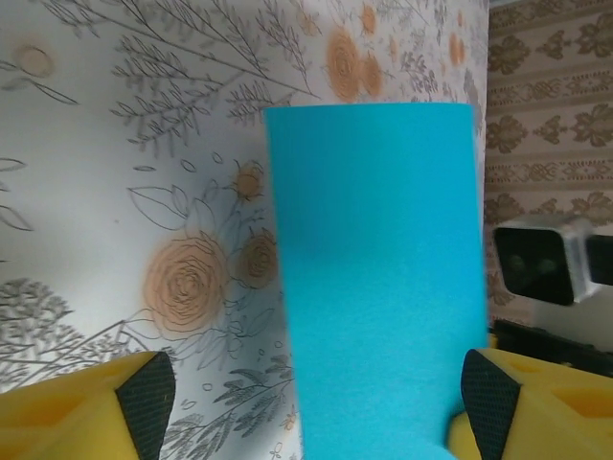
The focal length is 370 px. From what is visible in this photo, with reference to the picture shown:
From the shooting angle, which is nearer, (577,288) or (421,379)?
(421,379)

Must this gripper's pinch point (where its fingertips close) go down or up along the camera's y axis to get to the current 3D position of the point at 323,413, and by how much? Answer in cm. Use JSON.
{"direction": "down", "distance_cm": 2.8}

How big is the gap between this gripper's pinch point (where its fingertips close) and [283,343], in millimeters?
114

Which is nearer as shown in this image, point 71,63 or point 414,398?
point 71,63

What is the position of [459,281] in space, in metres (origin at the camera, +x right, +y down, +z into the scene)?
(0.056, 0.019, 0.140)

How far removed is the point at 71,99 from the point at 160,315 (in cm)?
7.9

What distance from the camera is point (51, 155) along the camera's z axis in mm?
109

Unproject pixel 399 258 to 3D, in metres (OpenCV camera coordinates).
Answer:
(0.031, 0.010, 0.129)

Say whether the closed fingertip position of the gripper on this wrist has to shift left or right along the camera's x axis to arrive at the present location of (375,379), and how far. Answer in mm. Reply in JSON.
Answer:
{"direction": "right", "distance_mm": 22}

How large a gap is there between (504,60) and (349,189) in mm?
692

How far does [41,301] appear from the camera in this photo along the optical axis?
0.108m

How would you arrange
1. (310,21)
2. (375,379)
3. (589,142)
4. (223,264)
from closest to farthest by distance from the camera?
(375,379), (223,264), (310,21), (589,142)

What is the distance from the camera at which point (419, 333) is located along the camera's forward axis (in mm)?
135

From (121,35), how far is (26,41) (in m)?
0.029

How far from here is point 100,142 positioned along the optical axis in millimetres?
120

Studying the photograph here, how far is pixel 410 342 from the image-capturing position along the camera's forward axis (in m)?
0.134

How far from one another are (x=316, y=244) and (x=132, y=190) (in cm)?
6.7

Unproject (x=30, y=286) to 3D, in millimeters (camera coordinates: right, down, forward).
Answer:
(-80, 16, 106)

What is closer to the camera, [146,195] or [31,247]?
[31,247]

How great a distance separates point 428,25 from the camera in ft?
1.230

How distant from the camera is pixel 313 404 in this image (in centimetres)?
12.5

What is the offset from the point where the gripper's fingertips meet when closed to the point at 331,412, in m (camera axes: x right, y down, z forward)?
(0.006, 0.028, 0.034)

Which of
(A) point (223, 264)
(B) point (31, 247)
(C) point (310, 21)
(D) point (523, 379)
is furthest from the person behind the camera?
(C) point (310, 21)

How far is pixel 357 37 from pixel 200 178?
17.1 cm

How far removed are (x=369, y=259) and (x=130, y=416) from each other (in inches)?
3.19

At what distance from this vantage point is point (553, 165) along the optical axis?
2.040ft

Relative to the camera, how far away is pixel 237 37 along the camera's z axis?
0.545 feet
